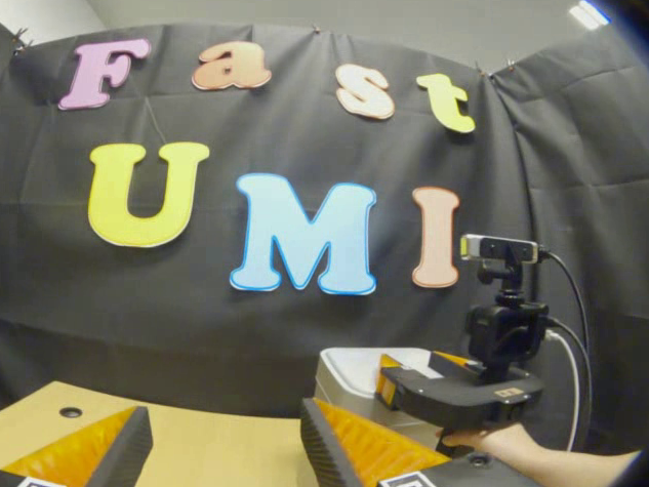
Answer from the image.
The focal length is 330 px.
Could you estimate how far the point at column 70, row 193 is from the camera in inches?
29.0 inches

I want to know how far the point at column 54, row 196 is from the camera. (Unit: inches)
28.3 inches

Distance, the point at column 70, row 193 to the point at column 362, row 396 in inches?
37.4 inches

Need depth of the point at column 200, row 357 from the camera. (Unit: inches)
30.9 inches

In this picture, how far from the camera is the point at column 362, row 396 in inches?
14.4 inches

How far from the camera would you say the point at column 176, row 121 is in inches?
34.0 inches

